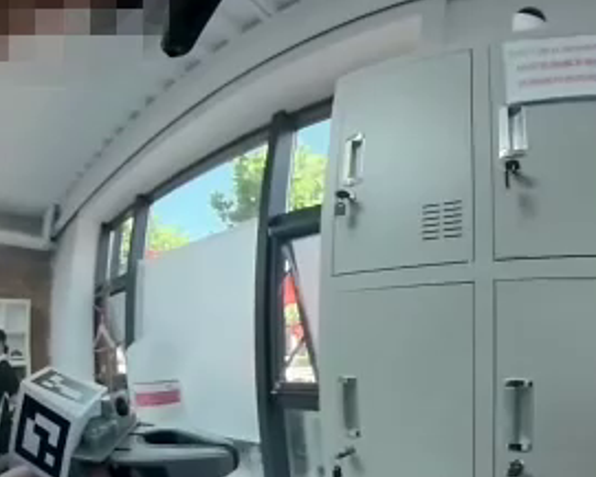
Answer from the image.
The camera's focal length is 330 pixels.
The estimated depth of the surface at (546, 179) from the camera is 16.9 in.
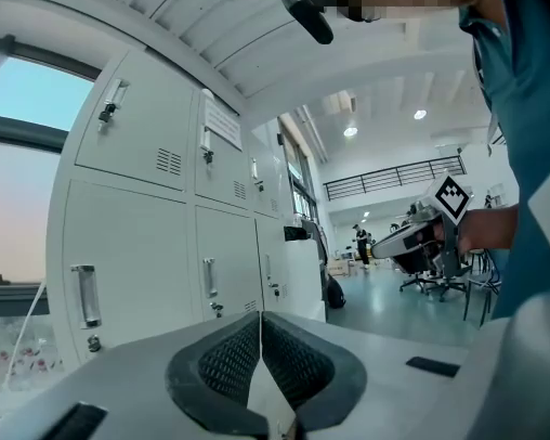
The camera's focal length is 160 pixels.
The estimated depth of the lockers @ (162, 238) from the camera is 12.8 in.
